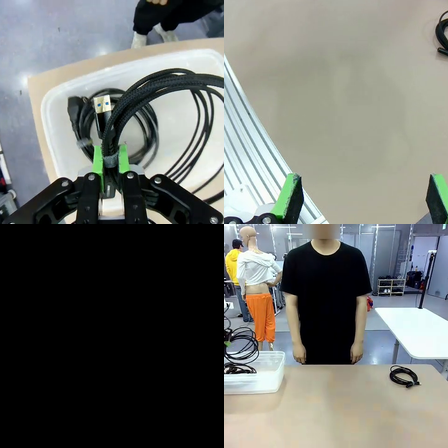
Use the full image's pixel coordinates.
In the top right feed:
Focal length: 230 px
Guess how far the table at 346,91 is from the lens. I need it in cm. 44.5 cm
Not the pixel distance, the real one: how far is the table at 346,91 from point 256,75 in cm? 21.8 cm
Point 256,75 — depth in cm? 50.1 cm
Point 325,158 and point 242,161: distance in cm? 30.9 cm
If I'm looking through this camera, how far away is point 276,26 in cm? 55.7 cm
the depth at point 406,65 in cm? 44.8 cm
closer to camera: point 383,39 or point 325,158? point 325,158
